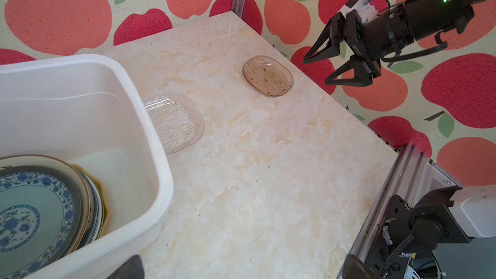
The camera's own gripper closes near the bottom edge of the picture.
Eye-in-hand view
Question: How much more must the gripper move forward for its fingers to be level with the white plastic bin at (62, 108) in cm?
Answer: 22

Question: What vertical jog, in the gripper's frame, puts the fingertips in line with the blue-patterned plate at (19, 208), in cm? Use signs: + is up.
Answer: -11

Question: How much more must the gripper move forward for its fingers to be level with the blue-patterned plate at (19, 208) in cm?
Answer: 16

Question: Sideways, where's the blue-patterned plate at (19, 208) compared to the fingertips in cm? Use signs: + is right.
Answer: -30

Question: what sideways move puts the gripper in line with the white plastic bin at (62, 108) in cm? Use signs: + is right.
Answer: -25

